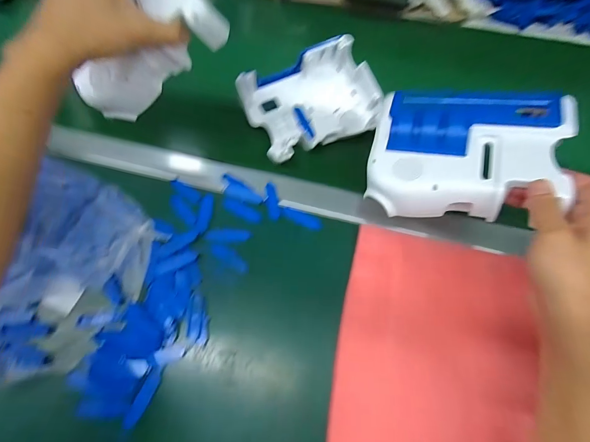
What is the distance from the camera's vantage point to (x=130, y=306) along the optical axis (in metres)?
0.370

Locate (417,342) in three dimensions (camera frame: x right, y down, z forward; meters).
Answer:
(0.134, 0.134, 0.347)

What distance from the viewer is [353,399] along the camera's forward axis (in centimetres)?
33.1

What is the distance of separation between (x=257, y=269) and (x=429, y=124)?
0.249 meters

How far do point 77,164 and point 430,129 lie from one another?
17.30 inches

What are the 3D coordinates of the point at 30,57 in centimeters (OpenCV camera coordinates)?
(-18.6, -11.5, 22.3)

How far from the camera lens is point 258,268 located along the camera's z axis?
0.390 metres

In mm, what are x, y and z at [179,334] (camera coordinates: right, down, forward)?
(-131, 130, 361)

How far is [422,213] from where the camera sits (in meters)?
0.322

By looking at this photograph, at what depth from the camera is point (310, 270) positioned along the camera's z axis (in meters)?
0.388

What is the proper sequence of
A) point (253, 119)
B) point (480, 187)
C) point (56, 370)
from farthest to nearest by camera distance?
1. point (253, 119)
2. point (56, 370)
3. point (480, 187)

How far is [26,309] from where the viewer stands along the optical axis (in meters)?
0.379

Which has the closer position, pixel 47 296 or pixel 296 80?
pixel 47 296

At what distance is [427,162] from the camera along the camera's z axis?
314mm

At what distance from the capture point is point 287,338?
0.364 meters

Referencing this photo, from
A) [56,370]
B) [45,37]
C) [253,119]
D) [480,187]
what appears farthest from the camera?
[253,119]

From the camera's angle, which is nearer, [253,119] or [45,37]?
[45,37]

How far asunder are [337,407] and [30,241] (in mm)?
412

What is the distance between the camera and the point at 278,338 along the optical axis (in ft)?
1.196

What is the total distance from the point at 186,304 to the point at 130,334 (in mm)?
68

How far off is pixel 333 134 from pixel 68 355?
423 mm

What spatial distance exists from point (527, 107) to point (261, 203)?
12.04 inches

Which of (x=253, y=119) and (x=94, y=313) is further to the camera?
(x=253, y=119)
